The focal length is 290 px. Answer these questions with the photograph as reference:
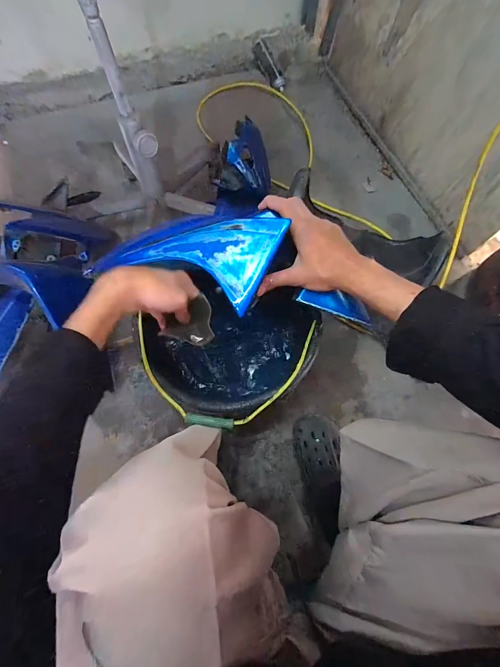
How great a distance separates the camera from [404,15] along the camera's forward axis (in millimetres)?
834

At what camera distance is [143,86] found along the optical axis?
1219 millimetres

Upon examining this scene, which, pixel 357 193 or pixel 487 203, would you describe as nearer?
pixel 487 203

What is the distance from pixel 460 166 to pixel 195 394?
0.919m

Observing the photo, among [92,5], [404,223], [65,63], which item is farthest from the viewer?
[65,63]

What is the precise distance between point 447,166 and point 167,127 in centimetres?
117.2

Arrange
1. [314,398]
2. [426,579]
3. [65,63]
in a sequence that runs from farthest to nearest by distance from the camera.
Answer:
[65,63]
[314,398]
[426,579]

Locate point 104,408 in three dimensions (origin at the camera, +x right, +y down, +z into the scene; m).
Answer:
(-0.345, 0.179, 0.684)

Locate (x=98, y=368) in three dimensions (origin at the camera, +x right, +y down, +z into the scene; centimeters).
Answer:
(-36.1, 8.3, 68.9)

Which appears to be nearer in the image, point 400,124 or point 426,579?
point 426,579

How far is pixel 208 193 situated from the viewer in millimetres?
898

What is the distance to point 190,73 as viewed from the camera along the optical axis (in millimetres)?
1222

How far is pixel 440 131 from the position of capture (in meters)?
0.803

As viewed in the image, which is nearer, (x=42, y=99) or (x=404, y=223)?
(x=404, y=223)

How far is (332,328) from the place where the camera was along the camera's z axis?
2.414 feet

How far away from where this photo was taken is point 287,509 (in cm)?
62.2

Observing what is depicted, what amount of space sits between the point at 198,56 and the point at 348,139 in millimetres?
733

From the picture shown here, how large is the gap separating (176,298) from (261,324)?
0.293 m

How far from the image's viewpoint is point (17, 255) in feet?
1.752

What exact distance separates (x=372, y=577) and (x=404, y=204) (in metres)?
0.967

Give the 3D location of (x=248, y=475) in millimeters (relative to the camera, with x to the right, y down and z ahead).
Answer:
(-4, 314, 638)

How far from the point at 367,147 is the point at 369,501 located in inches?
44.33

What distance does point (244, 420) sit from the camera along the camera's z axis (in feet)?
1.450
